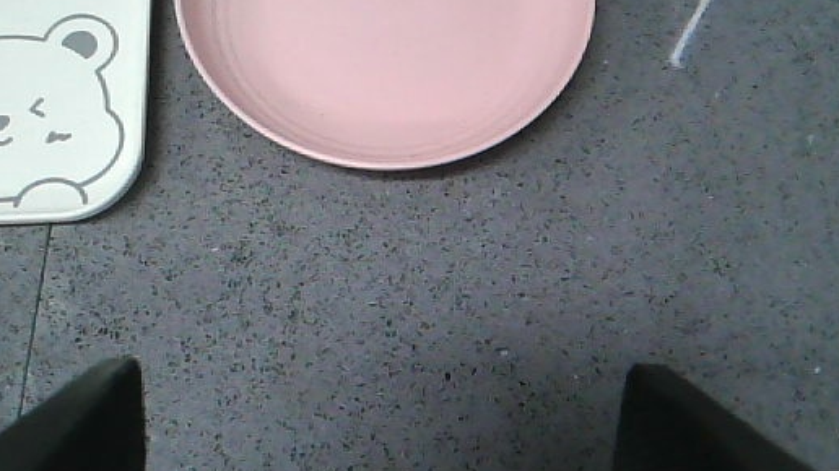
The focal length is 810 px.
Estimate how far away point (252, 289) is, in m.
0.355
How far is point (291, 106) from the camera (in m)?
0.377
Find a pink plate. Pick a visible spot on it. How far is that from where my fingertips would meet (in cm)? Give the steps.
Where the fingertips would meet: at (390, 421), depth: about 12.0 cm
Pink plate: at (386, 10), depth: about 40.1 cm
Forward = object depth - fingertip depth = 40.1 - 12.0 = 28.1 cm
Right of the fingertips: about -0.2 cm
Down from the fingertips: about -13.5 cm
Total distance = sqrt(forward^2 + right^2 + down^2) = sqrt(28.1^2 + (-0.2)^2 + (-13.5)^2) = 31.2 cm
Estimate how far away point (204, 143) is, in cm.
37.9
